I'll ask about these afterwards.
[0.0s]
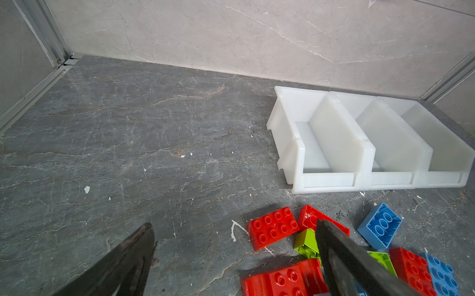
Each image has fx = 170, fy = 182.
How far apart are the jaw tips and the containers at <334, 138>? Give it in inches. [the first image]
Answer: 11.4 inches
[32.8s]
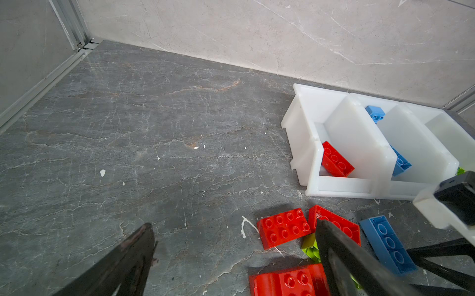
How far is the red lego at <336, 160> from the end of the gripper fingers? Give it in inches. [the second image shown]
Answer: 10.5 inches
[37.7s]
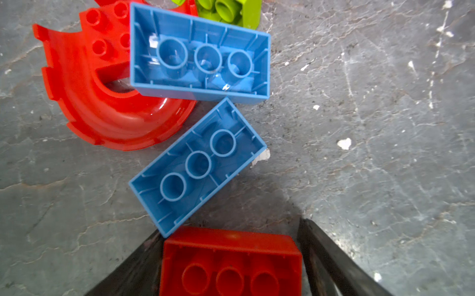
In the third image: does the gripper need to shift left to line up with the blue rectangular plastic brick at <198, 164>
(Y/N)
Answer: Y
